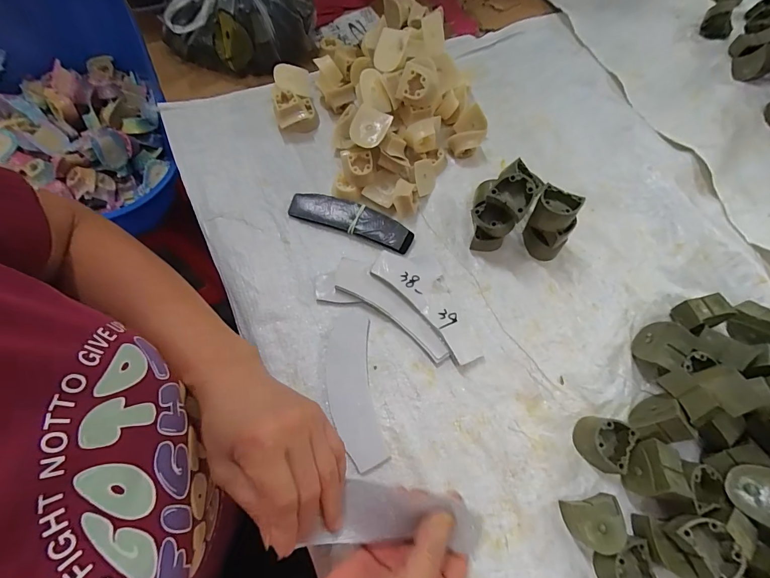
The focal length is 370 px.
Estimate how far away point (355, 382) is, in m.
0.382
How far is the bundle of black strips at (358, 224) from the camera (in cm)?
46.3
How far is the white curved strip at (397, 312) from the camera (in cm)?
41.0
